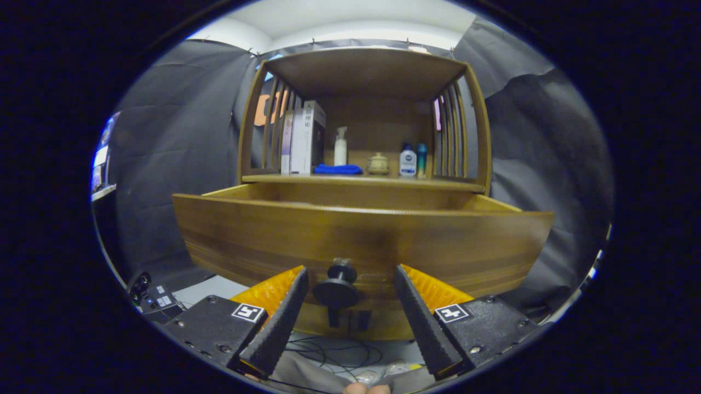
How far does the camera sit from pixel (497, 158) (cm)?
70.1 centimeters
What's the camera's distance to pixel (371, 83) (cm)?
47.5 centimeters
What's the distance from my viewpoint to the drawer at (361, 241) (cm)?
13.7 centimeters
